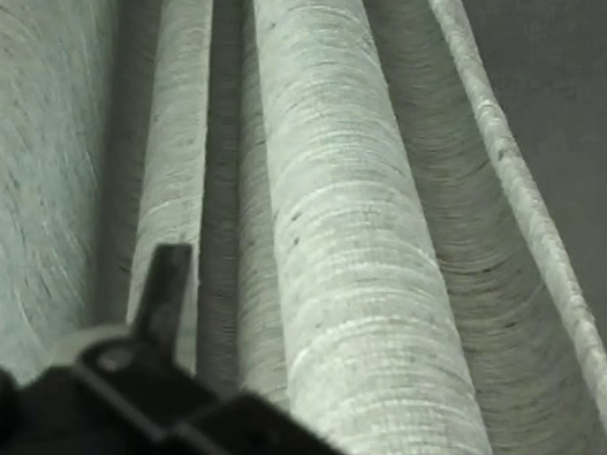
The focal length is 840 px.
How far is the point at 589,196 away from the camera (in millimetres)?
1777

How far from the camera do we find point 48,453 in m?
0.11

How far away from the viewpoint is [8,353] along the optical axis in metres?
0.27

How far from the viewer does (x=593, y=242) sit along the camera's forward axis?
186.2cm

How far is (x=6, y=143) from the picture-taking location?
30.0 cm

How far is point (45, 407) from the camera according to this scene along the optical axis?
11.4 cm
